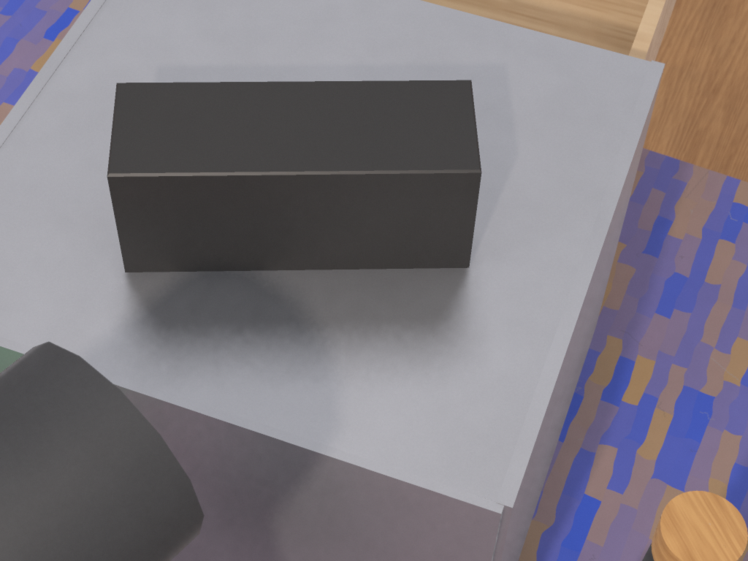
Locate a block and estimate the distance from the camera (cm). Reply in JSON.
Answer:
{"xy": [294, 175], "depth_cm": 52.8}

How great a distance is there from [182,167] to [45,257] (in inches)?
3.37

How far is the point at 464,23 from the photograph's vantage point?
2.185 ft

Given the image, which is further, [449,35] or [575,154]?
[449,35]

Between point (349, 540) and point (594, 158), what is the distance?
196mm

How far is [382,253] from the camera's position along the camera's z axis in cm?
56.7

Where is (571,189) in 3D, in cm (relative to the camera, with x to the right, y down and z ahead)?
(8.5, -3.9, 60.5)

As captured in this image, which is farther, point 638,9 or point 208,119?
point 638,9

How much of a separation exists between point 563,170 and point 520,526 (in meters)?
0.158

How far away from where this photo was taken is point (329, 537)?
576 millimetres

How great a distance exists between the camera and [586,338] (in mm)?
724

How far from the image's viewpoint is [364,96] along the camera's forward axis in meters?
0.552

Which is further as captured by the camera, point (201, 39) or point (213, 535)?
point (201, 39)

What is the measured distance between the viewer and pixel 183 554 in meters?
0.643

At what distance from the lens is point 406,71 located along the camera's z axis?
64.6cm

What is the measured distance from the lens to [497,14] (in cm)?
81.5

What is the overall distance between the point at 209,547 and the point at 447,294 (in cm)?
16.3

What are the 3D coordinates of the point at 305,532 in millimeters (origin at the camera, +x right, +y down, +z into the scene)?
(-28, 104, 581)
